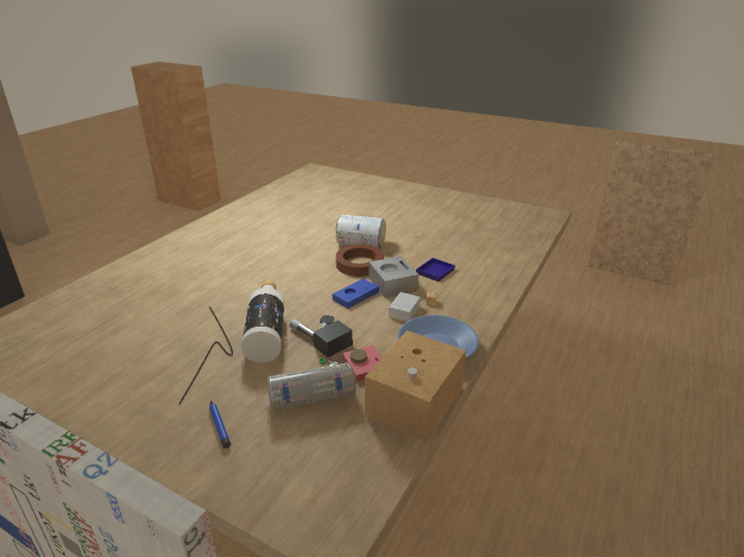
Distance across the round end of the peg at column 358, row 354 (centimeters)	3 cm
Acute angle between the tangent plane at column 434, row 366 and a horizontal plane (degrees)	0°
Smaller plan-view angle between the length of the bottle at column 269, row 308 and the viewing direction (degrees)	6°
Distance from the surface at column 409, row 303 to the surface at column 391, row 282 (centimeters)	7 cm
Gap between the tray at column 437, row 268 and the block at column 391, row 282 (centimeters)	3 cm
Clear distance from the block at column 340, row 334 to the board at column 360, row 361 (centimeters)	2 cm
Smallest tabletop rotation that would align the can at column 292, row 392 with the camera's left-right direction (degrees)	16°
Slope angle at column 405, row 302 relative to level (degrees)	0°
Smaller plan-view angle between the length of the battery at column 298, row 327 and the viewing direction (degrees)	46°
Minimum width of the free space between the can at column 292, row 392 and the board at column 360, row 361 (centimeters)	1 cm
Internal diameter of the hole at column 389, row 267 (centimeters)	4 cm
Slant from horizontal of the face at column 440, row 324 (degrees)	35°
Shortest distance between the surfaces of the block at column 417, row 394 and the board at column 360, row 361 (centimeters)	2 cm
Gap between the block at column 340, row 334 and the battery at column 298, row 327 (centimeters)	1 cm
